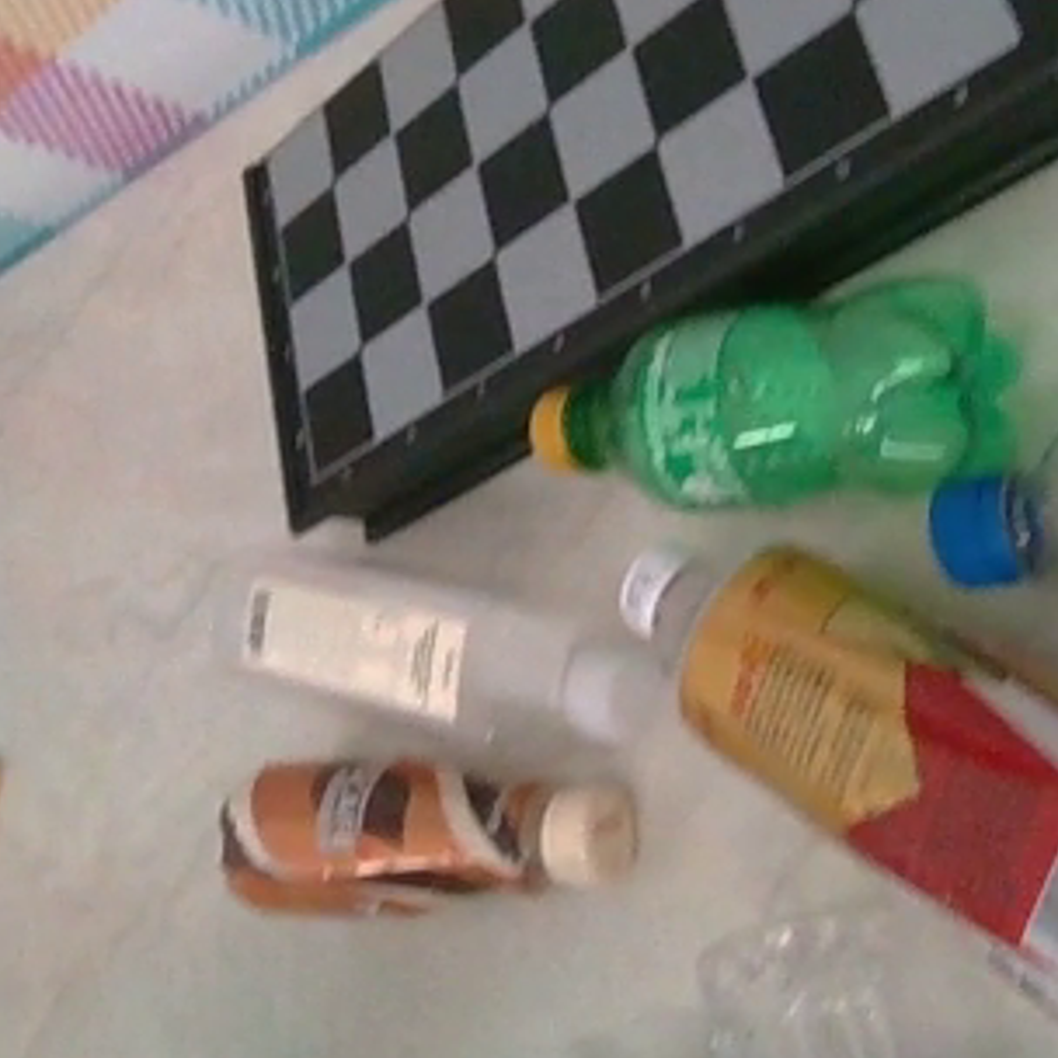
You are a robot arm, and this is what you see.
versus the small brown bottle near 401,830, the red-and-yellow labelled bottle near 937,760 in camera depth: closer
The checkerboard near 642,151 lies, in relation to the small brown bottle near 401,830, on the right side of it in the image.
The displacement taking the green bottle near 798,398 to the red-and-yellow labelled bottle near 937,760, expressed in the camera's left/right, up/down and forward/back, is 2.3 cm to the right, 8.7 cm down and 5.7 cm back.
